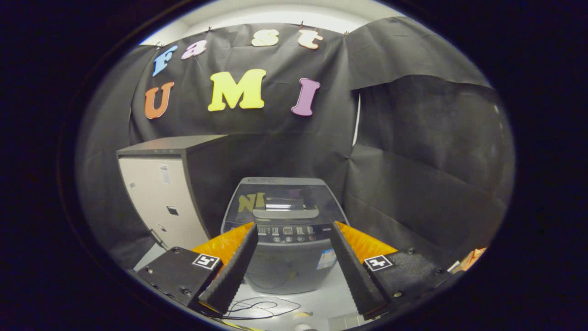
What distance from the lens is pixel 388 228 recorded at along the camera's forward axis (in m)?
0.566

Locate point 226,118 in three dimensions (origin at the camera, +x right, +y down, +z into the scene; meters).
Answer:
(-0.399, -0.317, 0.714)

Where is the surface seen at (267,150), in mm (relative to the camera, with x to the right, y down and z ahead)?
(-178, -119, 844)

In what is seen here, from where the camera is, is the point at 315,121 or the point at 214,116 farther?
the point at 315,121

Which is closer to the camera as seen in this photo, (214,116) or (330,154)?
(214,116)

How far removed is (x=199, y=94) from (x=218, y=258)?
0.946 meters

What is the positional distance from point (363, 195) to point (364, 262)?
30.81 inches

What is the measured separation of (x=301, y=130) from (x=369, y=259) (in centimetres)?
84.7

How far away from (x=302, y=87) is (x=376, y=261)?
0.914 metres

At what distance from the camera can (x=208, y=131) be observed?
0.714 meters

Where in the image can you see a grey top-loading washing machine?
[284,230]

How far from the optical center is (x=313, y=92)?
2.532 ft

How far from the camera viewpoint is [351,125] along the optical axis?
828 millimetres

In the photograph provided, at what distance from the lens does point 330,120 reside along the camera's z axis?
85.5 cm

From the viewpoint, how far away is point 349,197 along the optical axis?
888mm

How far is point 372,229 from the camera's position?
0.658m

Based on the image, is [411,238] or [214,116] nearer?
[411,238]

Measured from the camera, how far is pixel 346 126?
83.4 centimetres

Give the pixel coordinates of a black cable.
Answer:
(257, 307)
